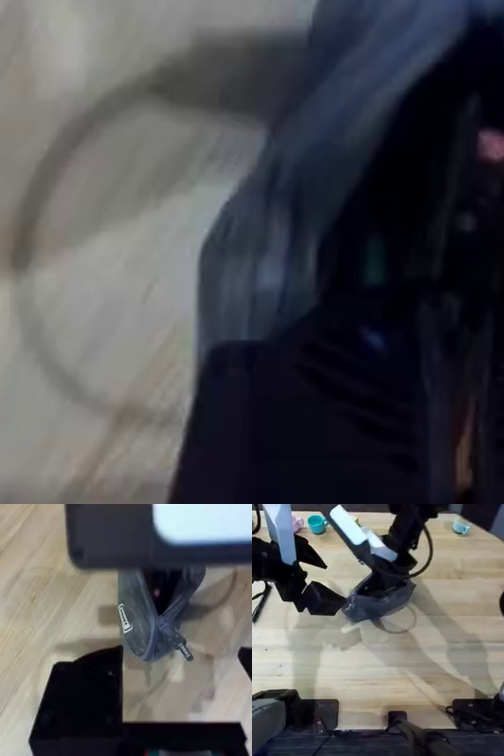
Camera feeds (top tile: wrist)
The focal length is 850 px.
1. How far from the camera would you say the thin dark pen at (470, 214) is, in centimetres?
Roughly 17.4 cm from the viewpoint.
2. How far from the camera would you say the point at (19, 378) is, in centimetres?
Roughly 30.8 cm from the viewpoint.
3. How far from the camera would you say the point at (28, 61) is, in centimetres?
Roughly 28.0 cm from the viewpoint.
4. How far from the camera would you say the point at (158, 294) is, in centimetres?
Roughly 29.2 cm from the viewpoint.
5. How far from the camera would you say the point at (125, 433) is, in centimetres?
Roughly 30.7 cm from the viewpoint.
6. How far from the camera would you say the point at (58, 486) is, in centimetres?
Roughly 31.6 cm from the viewpoint.
